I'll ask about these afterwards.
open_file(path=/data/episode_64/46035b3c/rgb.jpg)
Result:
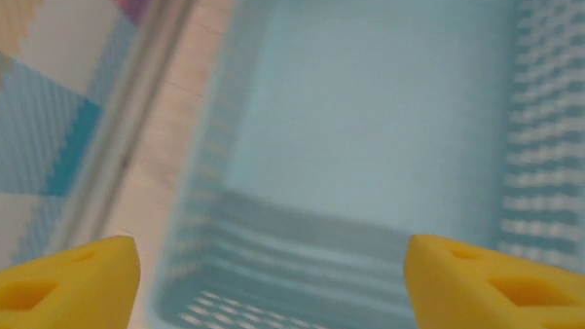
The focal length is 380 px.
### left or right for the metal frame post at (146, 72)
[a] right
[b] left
[b]

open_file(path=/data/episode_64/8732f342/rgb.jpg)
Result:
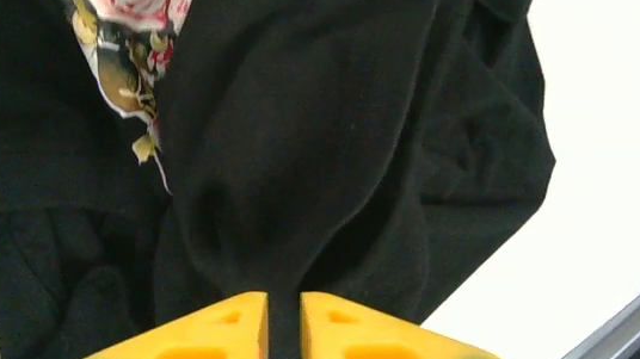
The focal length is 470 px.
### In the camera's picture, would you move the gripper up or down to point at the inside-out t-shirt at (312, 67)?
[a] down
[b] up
[b]

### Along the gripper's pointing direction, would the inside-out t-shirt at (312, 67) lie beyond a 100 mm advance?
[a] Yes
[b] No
[b]

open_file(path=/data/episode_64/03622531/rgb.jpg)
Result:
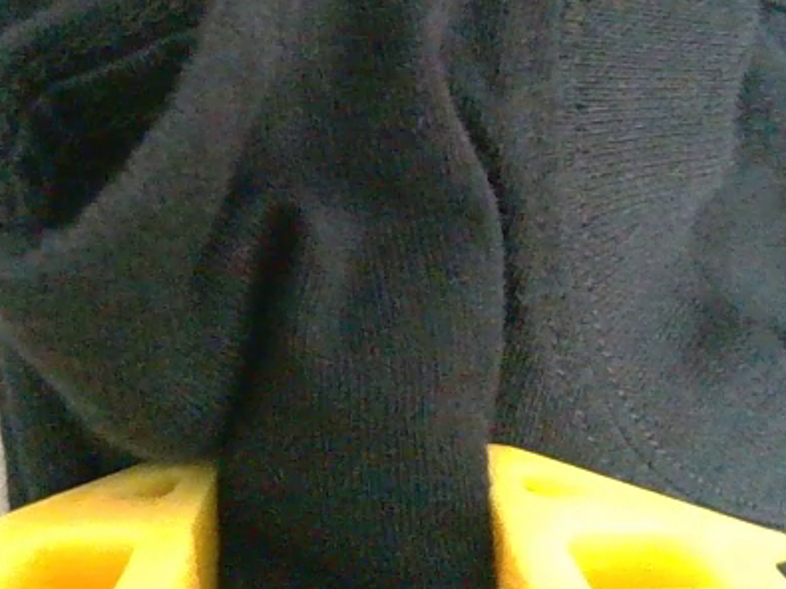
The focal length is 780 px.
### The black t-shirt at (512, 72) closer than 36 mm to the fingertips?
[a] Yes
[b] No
[b]

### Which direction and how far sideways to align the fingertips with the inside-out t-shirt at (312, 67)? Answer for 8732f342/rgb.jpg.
right: 10 mm

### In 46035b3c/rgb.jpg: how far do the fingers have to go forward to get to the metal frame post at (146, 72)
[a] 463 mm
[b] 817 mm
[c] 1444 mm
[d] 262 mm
[d]

